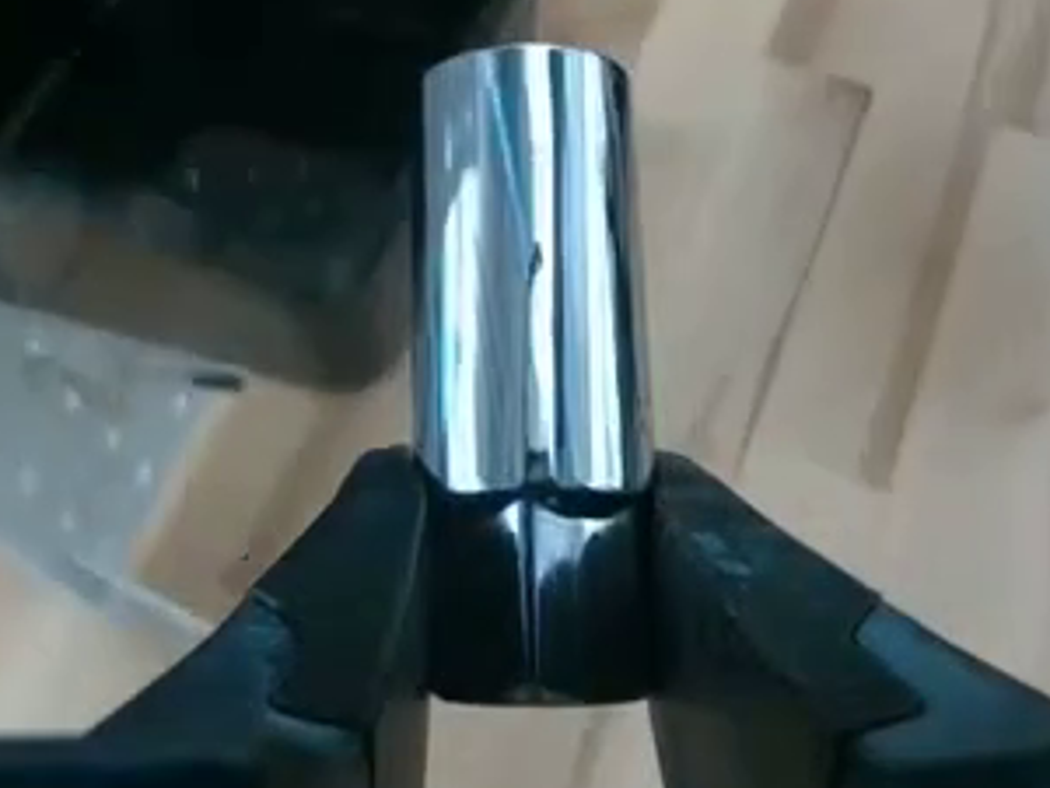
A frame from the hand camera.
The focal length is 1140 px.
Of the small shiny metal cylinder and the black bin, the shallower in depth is the small shiny metal cylinder.
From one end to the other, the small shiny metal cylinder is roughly 4.1 cm.
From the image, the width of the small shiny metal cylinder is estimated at 2.1 cm.
